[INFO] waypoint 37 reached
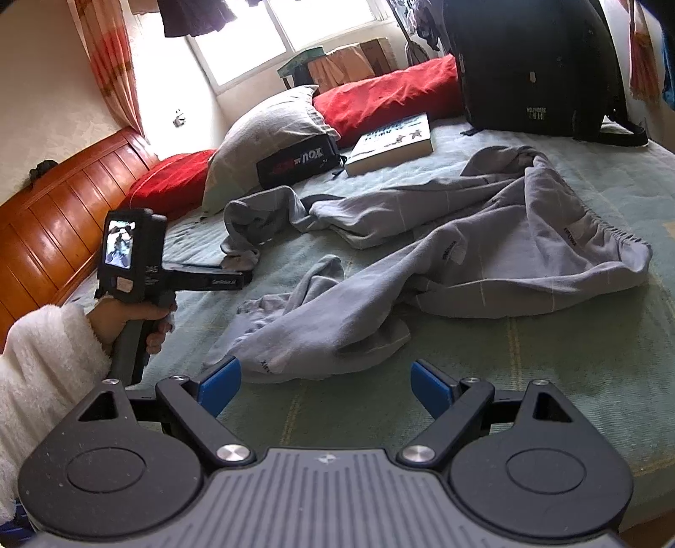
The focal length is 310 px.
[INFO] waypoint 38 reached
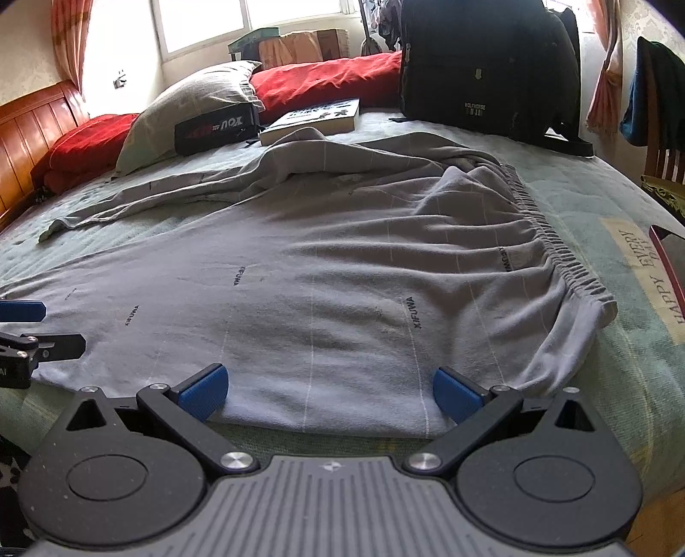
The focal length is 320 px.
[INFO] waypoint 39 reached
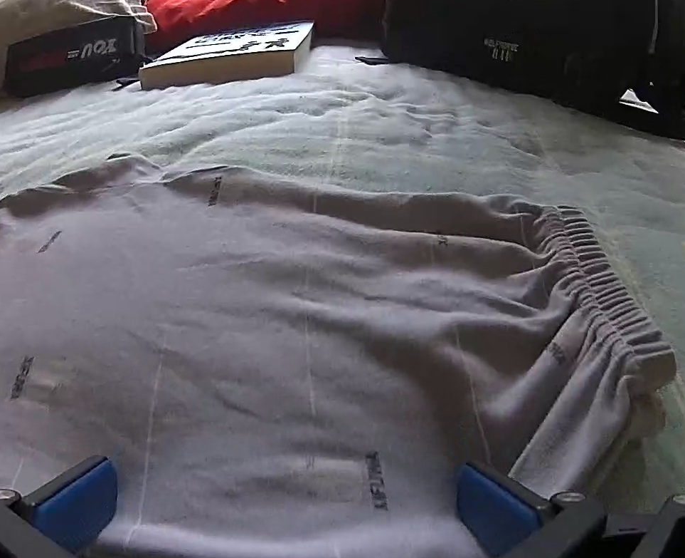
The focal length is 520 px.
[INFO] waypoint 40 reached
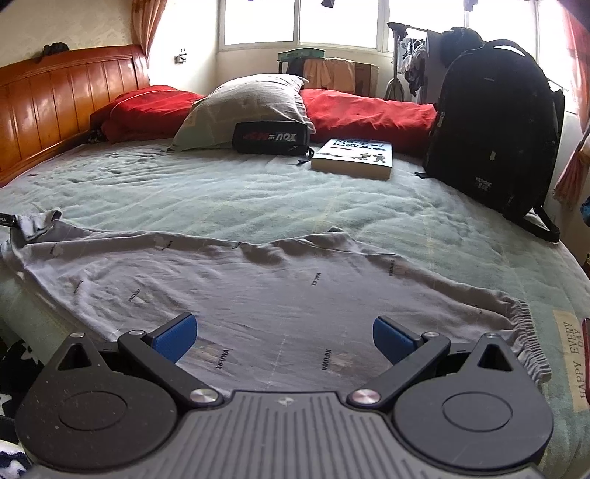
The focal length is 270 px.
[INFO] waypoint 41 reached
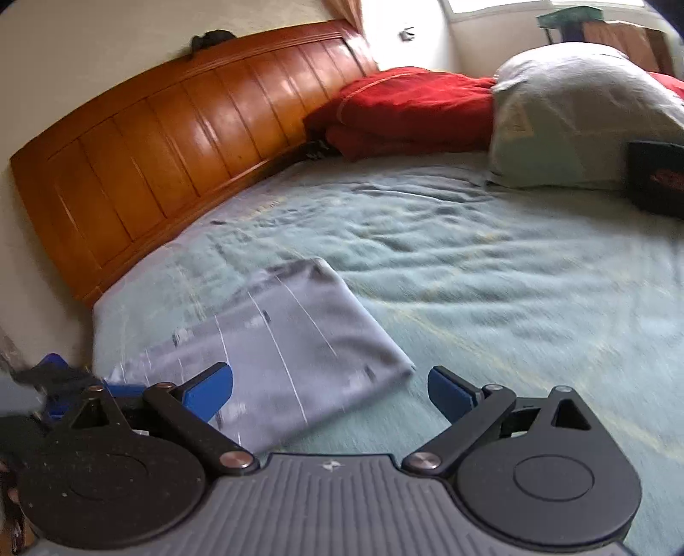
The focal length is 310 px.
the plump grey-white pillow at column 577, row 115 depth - 30.3 centimetres
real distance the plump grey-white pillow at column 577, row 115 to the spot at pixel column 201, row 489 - 54.8 centimetres
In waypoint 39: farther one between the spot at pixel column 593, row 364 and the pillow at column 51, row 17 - the pillow at column 51, row 17
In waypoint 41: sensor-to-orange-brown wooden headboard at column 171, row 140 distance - 80.8 centimetres
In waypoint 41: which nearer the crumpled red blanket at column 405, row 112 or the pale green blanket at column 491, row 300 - the pale green blanket
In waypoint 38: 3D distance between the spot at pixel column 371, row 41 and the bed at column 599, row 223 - 197.6 centimetres
